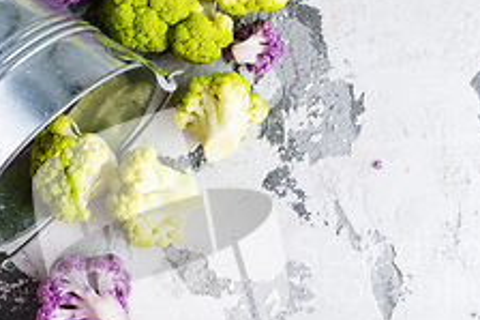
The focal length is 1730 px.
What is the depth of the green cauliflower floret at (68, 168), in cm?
90.2
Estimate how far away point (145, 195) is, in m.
0.92
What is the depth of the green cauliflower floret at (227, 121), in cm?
91.7
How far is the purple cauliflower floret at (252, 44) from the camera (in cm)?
92.7
